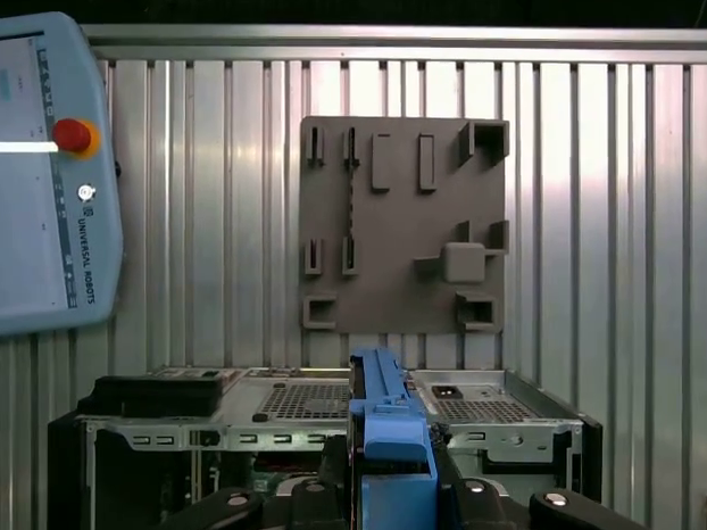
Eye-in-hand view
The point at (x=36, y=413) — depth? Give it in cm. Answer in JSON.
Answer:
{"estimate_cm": 45.7}
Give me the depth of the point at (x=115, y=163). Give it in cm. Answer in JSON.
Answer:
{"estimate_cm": 43.5}
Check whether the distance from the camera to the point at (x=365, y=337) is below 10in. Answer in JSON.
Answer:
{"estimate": false}
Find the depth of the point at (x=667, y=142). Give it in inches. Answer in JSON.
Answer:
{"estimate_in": 18.1}
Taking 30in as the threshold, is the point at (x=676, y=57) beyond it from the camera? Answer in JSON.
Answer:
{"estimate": false}
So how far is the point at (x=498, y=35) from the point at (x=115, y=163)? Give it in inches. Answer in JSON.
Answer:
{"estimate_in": 15.9}
